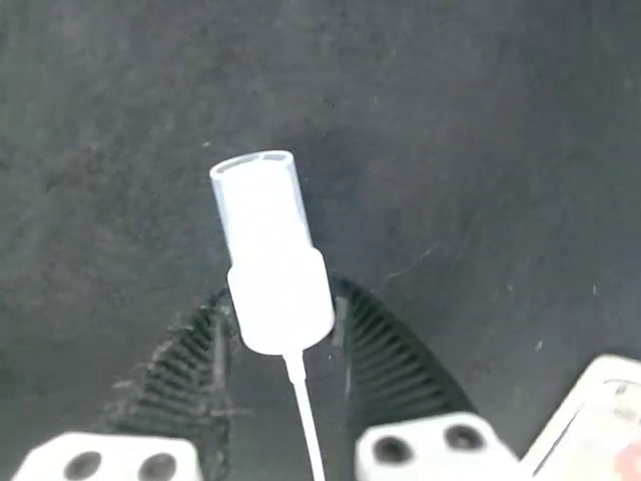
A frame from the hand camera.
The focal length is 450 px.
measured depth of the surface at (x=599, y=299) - 6 inches
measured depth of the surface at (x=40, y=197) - 4 inches
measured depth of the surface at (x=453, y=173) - 5 inches
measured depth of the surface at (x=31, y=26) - 4 inches
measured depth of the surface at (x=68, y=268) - 5 inches
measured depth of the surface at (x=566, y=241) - 6 inches
